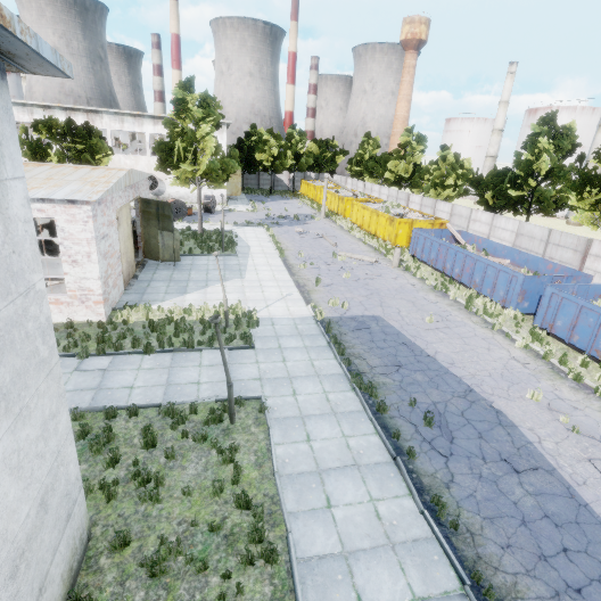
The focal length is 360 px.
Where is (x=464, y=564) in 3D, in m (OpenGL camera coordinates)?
(3.23, -5.15, -7.24)

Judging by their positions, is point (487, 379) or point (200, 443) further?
point (487, 379)

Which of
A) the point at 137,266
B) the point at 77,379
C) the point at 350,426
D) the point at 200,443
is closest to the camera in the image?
the point at 200,443

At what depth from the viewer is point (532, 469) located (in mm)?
9569

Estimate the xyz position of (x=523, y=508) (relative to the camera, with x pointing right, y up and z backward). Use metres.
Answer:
(5.15, -4.79, -8.48)

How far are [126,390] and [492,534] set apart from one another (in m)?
10.3

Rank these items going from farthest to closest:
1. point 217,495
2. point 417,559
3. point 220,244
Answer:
point 220,244 → point 217,495 → point 417,559

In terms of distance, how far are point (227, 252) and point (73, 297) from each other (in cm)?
1293

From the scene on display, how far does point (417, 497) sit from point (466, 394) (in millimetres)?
5215

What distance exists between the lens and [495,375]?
13.7 meters

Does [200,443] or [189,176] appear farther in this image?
[189,176]

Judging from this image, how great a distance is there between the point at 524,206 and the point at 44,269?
3614cm

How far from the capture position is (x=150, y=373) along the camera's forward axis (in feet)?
40.3

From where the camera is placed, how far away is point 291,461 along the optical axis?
9.29 meters

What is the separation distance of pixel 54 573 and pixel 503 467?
9.84 meters

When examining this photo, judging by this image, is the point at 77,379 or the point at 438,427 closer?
the point at 438,427

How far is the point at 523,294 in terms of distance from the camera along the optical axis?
18.7 m

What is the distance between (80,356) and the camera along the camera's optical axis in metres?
12.7

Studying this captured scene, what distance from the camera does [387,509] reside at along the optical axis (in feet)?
27.0

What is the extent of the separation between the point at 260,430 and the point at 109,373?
18.4 ft

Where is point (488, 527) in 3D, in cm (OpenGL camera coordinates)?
(409, -491, -798)

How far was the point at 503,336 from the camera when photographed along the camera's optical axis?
16.9 meters

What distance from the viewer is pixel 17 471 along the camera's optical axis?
464 centimetres
